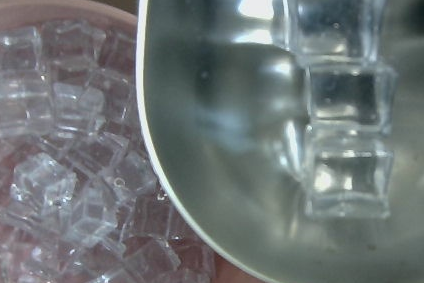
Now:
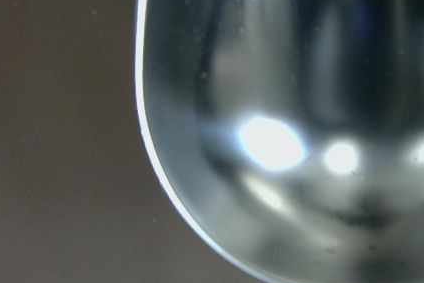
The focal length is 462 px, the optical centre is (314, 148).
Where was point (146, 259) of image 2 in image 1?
out of view
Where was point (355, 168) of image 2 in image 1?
out of view
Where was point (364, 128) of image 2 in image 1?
out of view
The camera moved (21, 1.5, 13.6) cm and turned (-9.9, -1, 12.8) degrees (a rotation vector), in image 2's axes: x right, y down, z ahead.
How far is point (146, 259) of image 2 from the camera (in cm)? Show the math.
Same point in image 1: out of view, so can't triangulate
Depth ≈ 19.5 cm
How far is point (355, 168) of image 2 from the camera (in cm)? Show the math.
Same point in image 1: out of view, so can't triangulate
Depth ≈ 12.6 cm
